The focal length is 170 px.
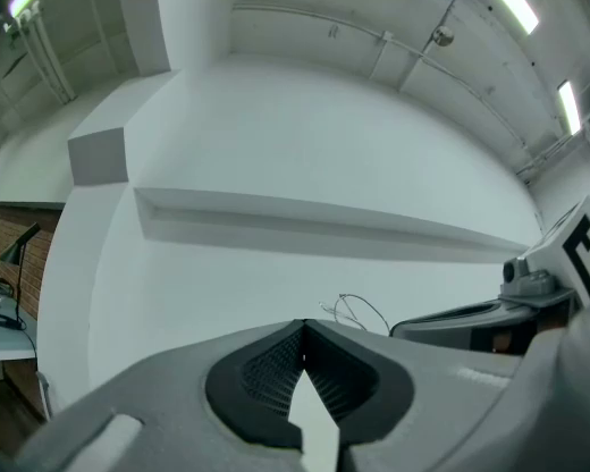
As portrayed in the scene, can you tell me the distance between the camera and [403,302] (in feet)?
2.104

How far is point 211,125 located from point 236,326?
849 mm

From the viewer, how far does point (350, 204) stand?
1.957 ft

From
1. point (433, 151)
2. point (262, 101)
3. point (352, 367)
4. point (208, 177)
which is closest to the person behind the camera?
point (352, 367)

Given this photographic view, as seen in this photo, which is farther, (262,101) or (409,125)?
(409,125)

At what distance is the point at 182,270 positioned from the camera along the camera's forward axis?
1.924ft

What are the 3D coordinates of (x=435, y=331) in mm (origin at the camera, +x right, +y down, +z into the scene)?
(91, 64, 83)

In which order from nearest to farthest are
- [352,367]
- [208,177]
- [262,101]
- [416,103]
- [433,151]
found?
[352,367] < [208,177] < [262,101] < [433,151] < [416,103]

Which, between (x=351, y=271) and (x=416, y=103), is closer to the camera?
(x=351, y=271)

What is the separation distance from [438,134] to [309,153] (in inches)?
53.78

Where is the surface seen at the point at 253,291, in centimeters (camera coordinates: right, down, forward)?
(-15.0, 19.8, 59.6)

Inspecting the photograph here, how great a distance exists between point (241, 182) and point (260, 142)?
0.746ft

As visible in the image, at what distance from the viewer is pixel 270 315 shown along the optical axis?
570mm

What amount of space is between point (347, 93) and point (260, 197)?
3.708 ft

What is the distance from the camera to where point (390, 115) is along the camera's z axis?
99.7 centimetres

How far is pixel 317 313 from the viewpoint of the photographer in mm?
591

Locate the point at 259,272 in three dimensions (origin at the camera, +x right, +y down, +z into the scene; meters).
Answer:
(-0.133, 0.136, 0.623)

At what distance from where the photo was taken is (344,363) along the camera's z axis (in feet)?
0.209

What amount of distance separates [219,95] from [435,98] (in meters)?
2.165

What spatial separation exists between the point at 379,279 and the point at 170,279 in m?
0.837

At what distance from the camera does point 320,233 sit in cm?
71.4

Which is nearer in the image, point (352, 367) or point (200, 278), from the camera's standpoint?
point (352, 367)

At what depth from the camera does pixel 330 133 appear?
762 millimetres
